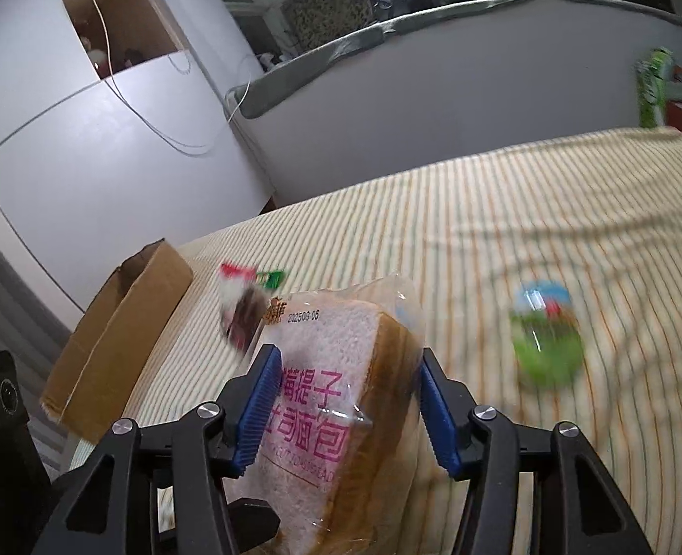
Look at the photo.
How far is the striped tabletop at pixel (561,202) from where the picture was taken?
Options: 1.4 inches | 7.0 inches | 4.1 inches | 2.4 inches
7.0 inches
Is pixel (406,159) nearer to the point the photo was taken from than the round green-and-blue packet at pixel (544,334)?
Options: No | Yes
No
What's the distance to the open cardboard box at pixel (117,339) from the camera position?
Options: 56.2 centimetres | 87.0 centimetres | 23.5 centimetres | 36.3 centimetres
23.5 centimetres
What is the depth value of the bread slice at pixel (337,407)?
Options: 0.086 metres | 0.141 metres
0.086 metres
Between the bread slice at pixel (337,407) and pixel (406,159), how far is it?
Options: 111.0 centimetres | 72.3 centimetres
72.3 centimetres
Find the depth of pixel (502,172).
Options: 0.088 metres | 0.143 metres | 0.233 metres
0.233 metres
